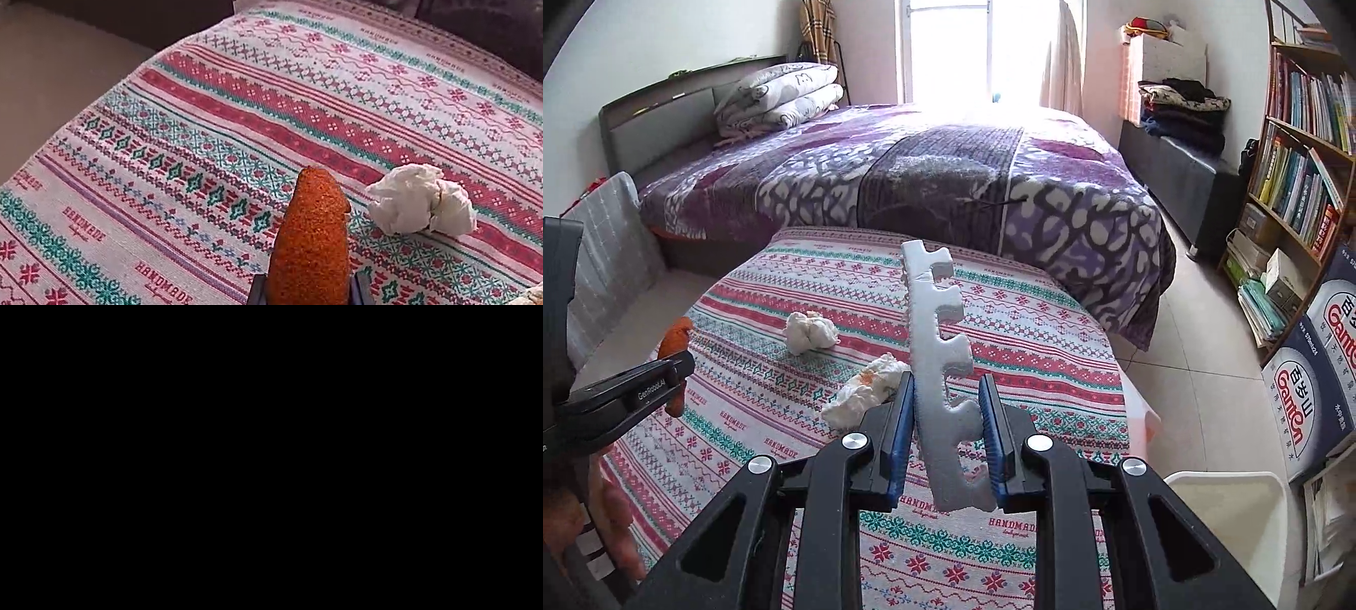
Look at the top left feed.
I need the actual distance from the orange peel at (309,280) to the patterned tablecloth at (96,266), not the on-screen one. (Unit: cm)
18.5 centimeters.

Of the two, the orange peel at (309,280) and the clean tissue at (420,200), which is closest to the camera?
The orange peel.

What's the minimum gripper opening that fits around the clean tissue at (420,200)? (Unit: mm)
42 millimeters.

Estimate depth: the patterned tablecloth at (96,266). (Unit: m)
0.233 meters.

